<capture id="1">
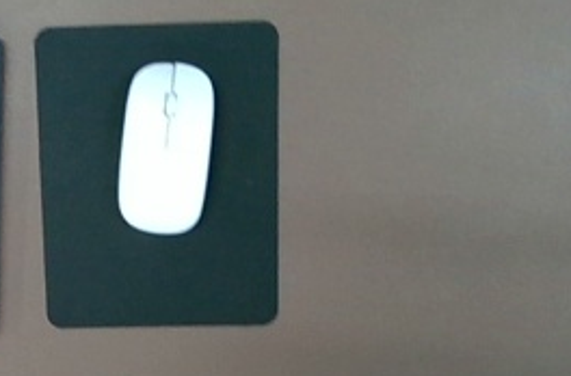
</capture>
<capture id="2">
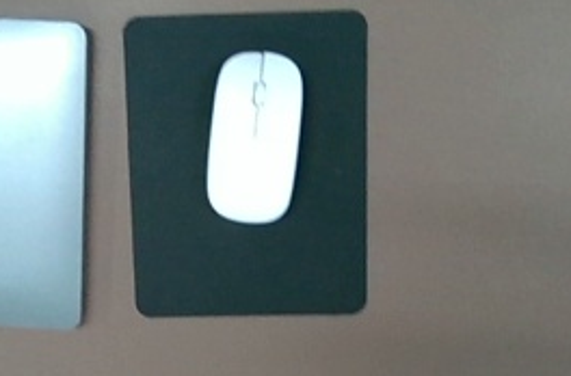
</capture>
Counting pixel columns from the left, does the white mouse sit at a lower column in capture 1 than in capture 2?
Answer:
yes
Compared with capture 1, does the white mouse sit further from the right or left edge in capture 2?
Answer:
left
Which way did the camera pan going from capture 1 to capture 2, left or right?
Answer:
left
